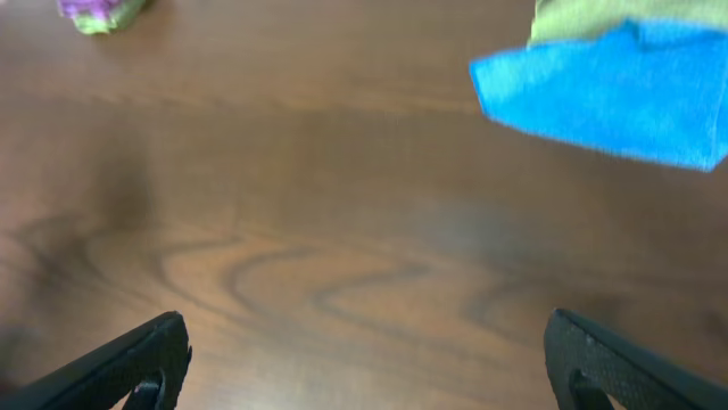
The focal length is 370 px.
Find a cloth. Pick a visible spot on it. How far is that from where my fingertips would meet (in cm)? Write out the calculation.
Where the fingertips would meet: pixel (359, 339), depth ≈ 9.5 cm
Cloth: pixel (618, 95), depth ≈ 35.1 cm
Ahead = object depth − fingertip depth = 35.1 − 9.5 = 25.6 cm
Right of the fingertips ≈ 24.8 cm
Down from the fingertips ≈ -13.9 cm
Distance = √(ahead² + right² + down²) = √(25.6² + 24.8² + (-13.9)²) = 38.3 cm
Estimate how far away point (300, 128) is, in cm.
44.3
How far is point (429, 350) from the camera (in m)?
0.302
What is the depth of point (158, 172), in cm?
45.6
